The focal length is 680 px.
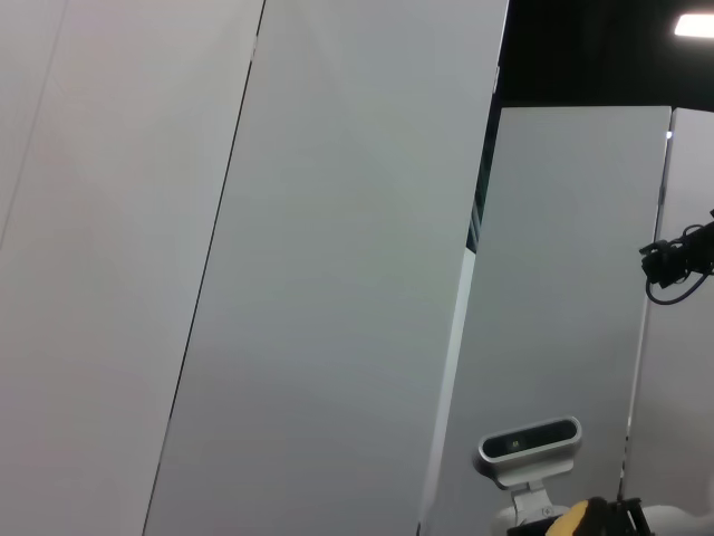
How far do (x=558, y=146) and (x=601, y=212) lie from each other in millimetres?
144

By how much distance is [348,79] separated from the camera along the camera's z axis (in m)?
1.006

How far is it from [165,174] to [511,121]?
0.682 m

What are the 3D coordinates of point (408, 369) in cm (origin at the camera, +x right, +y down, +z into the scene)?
(8.5, 14.0, 97.1)

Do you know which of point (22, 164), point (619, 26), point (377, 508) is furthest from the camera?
point (619, 26)

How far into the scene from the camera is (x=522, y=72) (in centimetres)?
293.8

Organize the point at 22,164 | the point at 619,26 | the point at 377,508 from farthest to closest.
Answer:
1. the point at 619,26
2. the point at 377,508
3. the point at 22,164

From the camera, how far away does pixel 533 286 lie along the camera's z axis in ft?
3.941

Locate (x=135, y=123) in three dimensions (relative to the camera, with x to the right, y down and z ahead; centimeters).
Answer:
(-25.6, -17.6, 81.7)

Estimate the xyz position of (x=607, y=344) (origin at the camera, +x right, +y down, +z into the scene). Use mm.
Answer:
(440, 126, 1168)

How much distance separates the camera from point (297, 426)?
3.135 feet

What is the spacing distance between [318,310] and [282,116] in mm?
293

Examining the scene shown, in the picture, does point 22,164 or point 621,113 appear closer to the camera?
point 22,164

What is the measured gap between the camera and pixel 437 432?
96.4cm

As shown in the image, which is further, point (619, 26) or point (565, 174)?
point (619, 26)

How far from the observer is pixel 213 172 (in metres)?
0.995

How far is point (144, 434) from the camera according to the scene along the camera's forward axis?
35.07 inches

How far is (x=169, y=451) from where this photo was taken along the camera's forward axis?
37.30 inches

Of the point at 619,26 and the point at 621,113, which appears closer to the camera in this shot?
the point at 621,113

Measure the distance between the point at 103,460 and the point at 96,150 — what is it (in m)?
0.366

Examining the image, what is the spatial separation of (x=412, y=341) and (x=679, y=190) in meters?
0.602

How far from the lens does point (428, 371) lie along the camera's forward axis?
97.3cm

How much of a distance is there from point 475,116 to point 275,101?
296mm
